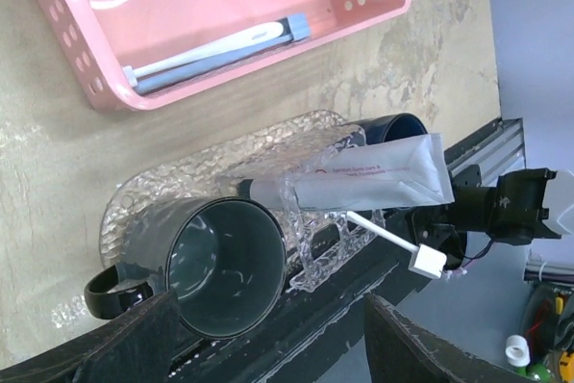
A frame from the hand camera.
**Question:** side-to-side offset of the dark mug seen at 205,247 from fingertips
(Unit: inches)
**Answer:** Probably 2.4 in left.

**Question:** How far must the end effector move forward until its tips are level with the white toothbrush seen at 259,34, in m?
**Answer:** 0.286 m in the pointing direction.

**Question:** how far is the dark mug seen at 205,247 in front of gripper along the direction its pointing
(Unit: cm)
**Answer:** Approximately 13.0 cm.

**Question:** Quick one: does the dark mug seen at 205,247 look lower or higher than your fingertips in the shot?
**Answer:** The dark mug seen at 205,247 is higher in the shot.

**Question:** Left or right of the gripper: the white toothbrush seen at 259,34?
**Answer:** Left.

